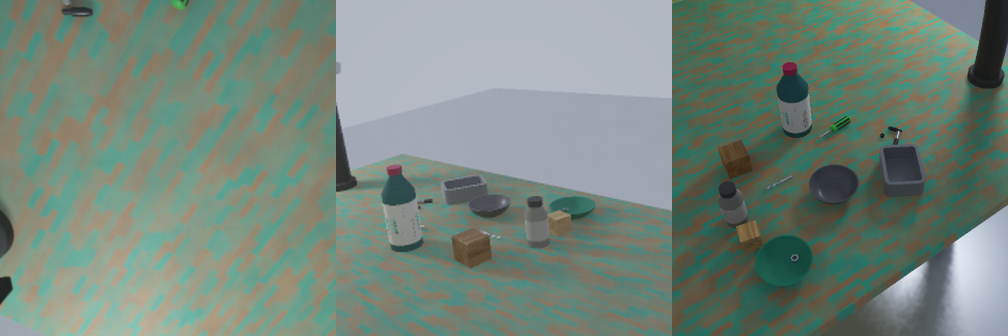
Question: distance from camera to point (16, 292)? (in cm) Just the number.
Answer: 41.6

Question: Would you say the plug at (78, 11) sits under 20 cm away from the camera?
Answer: No

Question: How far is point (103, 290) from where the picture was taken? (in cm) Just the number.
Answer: 41.1

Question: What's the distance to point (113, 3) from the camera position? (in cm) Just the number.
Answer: 31.8

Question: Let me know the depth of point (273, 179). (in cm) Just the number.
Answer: 36.1

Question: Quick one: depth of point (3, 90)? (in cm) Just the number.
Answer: 34.6

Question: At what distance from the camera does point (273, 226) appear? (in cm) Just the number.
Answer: 37.8

